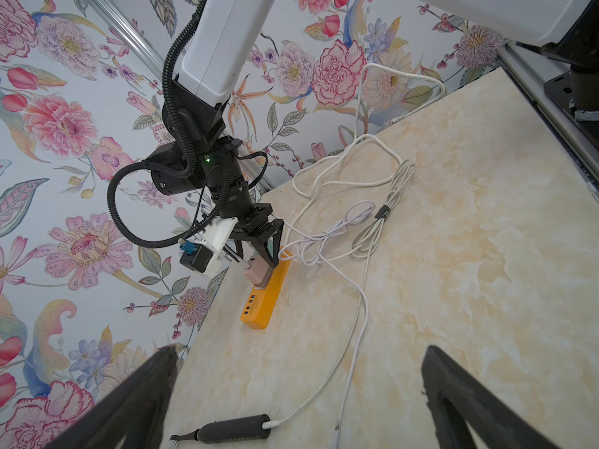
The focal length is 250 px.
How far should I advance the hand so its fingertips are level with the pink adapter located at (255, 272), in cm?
Close to 31.0cm.

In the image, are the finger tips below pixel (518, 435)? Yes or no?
No.

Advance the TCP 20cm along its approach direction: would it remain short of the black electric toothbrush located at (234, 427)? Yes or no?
no

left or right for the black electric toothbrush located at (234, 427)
Left, I think.

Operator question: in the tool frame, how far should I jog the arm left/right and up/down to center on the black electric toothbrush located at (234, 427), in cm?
Move 9.0cm left and 30.6cm down.

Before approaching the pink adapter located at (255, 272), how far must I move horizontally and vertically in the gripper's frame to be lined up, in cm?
The gripper should go 8.2cm left and 20.4cm down.

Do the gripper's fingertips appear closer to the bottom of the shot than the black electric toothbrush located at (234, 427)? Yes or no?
No.

